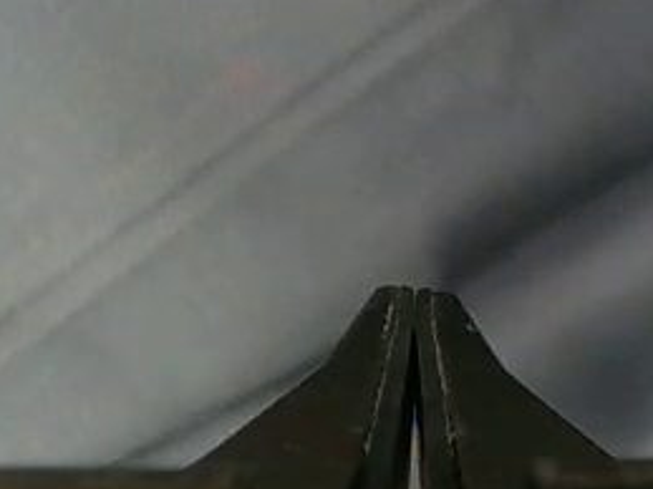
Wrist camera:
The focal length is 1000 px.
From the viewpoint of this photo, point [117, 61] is 15 centimetres away.
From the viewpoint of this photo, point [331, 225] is 16 centimetres away.
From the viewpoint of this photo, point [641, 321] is 16 centimetres away.
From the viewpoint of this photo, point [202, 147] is 16 centimetres away.
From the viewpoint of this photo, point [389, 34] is 14 centimetres away.
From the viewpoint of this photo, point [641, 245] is 15 centimetres away.
